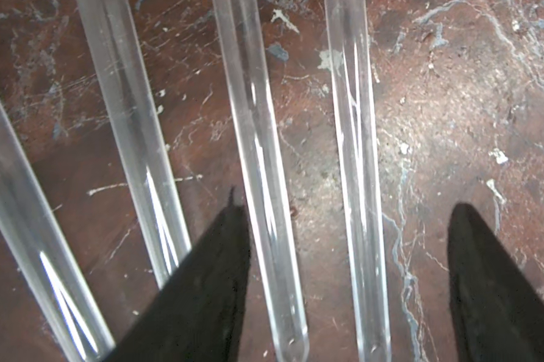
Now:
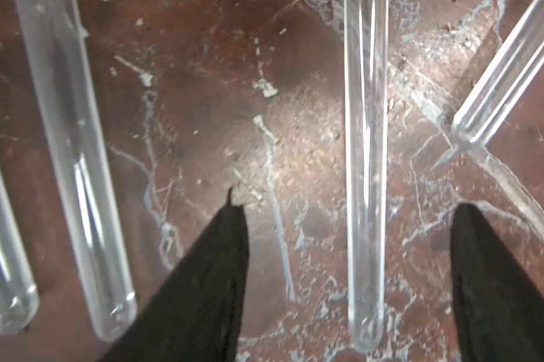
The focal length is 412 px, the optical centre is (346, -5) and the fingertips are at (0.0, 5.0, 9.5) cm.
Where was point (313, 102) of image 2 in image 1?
[537, 168]
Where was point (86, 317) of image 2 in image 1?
[355, 355]
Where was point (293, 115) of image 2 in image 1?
[519, 179]
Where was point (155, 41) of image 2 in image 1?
[413, 116]
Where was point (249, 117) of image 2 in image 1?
[483, 181]
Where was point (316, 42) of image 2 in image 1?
[542, 116]
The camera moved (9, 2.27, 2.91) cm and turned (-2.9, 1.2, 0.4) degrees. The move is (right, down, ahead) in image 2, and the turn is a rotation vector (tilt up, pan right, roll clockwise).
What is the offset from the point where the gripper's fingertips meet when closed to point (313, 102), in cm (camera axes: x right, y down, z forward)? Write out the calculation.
Match in image 1: (537, 168)
Lens distortion: small
Corrected for the turn = (537, 168) rotated by (2.9, -1.2, -0.4) degrees = (524, 141)
Disparity in x = 524 - 313 = 211 px
Pixels from centre = 524 - 346 = 178 px
Depth = (focal length * move right - pixels from centre * move ahead) / disparity = (412 * 9 - 178 * 2.91) / 211 = (3708 - 517.98) / 211 = 3190.02 / 211 = 15.1 cm
Right of the camera ≈ -1.2 cm
Down from the camera ≈ 3.7 cm
Offset = (right, down, depth) - fingertips = (-1.2, 3.7, 15.1) - (0.0, 5.0, 9.5) = (-1.2, -1.3, 5.6) cm
Would the fingertips close on that exact spot? no
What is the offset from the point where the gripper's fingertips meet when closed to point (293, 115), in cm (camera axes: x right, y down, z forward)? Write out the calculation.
Match in image 1: (519, 179)
Lens distortion: small
Corrected for the turn = (519, 179) rotated by (2.9, -1.2, -0.4) degrees = (507, 152)
Disparity in x = 507 - 293 = 214 px
Pixels from centre = 507 - 346 = 161 px
Depth = (focal length * move right - pixels from centre * move ahead) / disparity = (412 * 9 - 161 * 2.91) / 214 = (3708 - 468.51) / 214 = 3239.49 / 214 = 15.1 cm
Right of the camera ≈ -2.0 cm
Down from the camera ≈ 4.1 cm
Offset = (right, down, depth) - fingertips = (-2.0, 4.1, 15.1) - (0.0, 5.0, 9.5) = (-2.0, -0.9, 5.6) cm
Would the fingertips close on that exact spot? no
